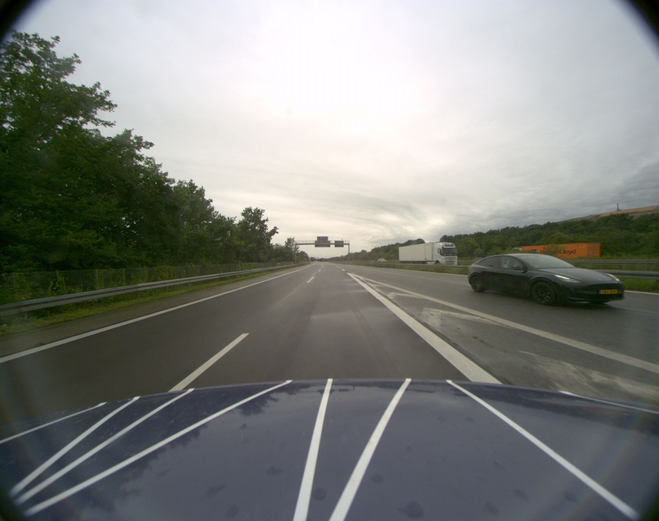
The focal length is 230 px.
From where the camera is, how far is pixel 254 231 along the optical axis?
40.8m

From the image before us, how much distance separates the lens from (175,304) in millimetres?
10124

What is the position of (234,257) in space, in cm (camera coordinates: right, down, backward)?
(-1616, -95, -3894)

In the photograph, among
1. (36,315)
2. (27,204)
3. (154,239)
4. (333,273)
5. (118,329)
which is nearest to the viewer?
(118,329)

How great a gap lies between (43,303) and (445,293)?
1431 cm

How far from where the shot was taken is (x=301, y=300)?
1006cm

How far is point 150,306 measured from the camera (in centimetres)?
1005

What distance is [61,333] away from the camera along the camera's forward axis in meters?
6.28

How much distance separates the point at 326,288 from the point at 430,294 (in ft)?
18.7

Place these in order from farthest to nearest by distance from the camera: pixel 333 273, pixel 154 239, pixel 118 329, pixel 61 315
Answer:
pixel 333 273
pixel 154 239
pixel 61 315
pixel 118 329

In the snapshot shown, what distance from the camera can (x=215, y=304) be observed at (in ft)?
31.6

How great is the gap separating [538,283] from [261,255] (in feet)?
132

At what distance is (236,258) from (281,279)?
16435mm

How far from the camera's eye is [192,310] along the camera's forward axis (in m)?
8.78

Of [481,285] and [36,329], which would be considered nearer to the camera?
[36,329]

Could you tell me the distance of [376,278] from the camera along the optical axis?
18338 millimetres

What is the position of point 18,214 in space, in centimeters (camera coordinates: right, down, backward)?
(-1249, -195, -926)

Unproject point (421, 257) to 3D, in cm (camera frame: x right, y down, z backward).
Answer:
(1595, -97, -4046)

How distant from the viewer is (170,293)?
547 inches

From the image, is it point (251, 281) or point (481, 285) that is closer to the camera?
point (481, 285)

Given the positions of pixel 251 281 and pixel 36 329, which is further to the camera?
pixel 251 281

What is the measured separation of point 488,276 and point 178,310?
12.1 meters

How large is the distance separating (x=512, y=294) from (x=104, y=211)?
63.2ft
